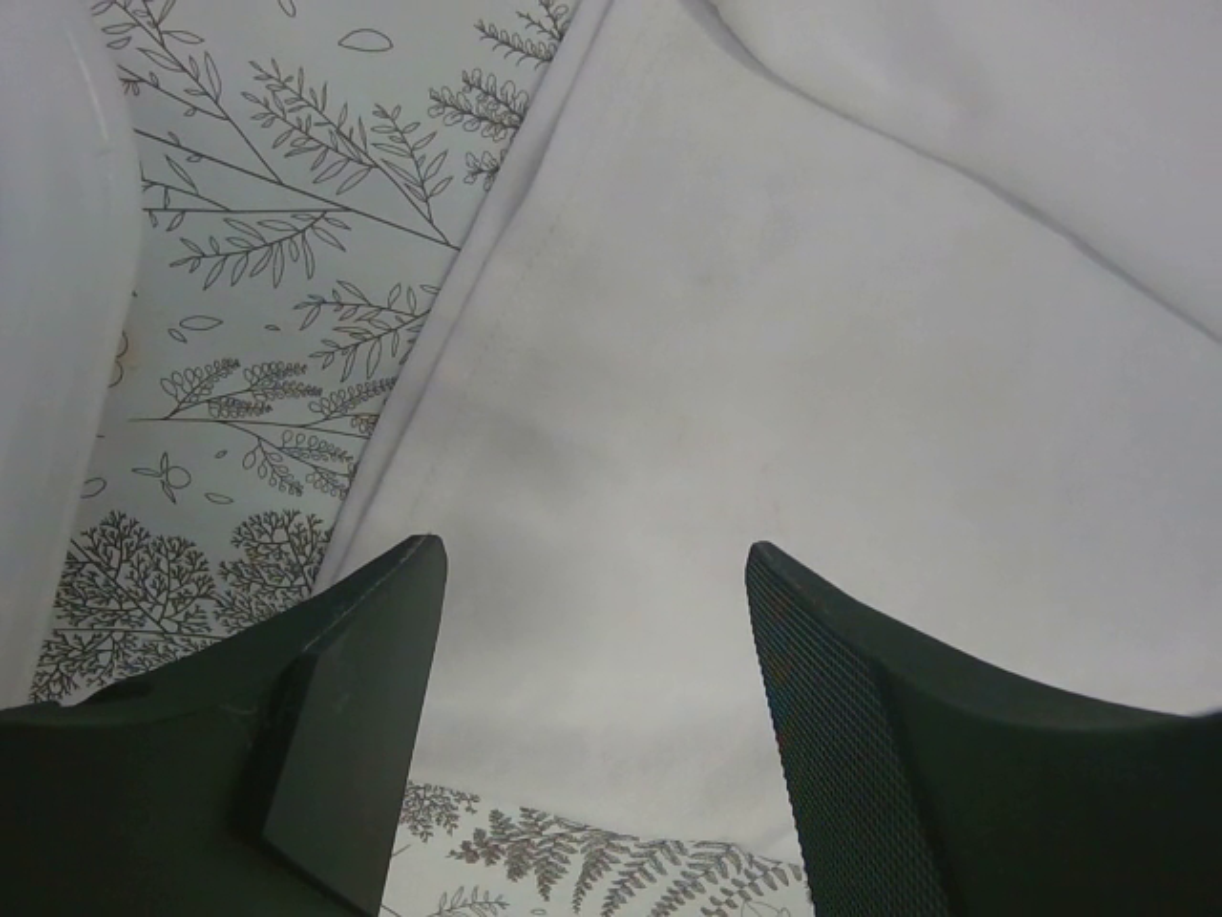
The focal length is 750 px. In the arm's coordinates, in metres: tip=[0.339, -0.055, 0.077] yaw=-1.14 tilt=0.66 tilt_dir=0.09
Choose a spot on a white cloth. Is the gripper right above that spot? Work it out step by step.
White cloth: pixel (749, 323)
Going straight down, the gripper lands at: (536, 475)
Error right in the picture ≈ 0.060 m
Error up in the picture ≈ 0.040 m
Picture right, in the arm's axes = (cos(yaw), sin(yaw)) = (cos(-1.14), sin(-1.14)) = (0.418, -0.909)
Picture up, in the arm's axes = (-sin(yaw), cos(yaw)) = (0.909, 0.418)
Move = error right × picture right + error up × picture up = 0.060 × (0.418, -0.909) + 0.040 × (0.909, 0.418) = (0.061, -0.038) m
New position = tip + move = (0.339, -0.055) + (0.061, -0.038) = (0.400, -0.093) m
Length of the move = √(0.061² + (-0.038)²) = 0.072 m
Lined up (within 0.02 m)? 0.072 ≥ 0.02, so no
